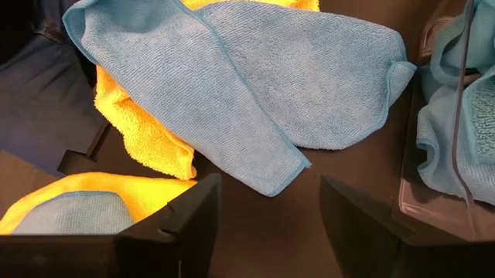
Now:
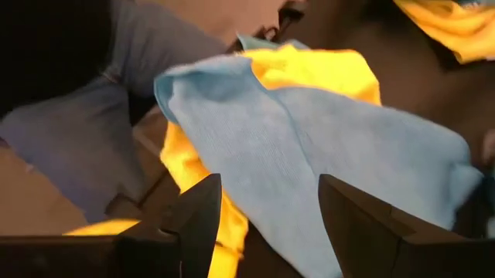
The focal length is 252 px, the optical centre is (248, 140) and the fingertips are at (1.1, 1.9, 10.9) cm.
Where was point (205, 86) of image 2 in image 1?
[121, 15]
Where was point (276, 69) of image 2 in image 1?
out of view
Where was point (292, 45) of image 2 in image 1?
out of view
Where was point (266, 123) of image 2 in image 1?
[190, 47]
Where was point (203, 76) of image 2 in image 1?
[115, 4]
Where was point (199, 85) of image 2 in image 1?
[114, 15]
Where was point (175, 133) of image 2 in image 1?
[104, 76]
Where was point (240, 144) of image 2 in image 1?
[166, 73]
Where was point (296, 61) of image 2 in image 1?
out of view
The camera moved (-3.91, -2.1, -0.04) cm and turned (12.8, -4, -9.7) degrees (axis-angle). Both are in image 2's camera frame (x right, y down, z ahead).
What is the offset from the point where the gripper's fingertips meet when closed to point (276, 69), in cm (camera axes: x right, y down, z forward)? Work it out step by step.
Same point in image 1: out of view, so can't triangulate
Depth by eye: about 28.4 cm
Right of the camera = (x - centre x) * depth / focal length = (276 - 248) * 28.4 / 252 = 3.2 cm
Down from the camera = (y - centre y) * depth / focal length = (69 - 140) * 28.4 / 252 = -8.0 cm
Offset = (right, down, depth) - fingertips = (3.2, -8.0, 28.4) - (1.1, 1.9, 10.9) = (2.1, -9.9, 17.5) cm
Between the fingers? no
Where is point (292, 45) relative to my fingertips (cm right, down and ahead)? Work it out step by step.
Same point in image 1: out of view, so can't triangulate
Depth by eye: about 30.1 cm
Right of the camera: about 5.3 cm
Down from the camera: about -11.5 cm
Offset = (right, down, depth) - fingertips = (5.3, -11.5, 30.1) - (1.1, 1.9, 10.9) = (4.2, -13.4, 19.2) cm
Between the fingers? no
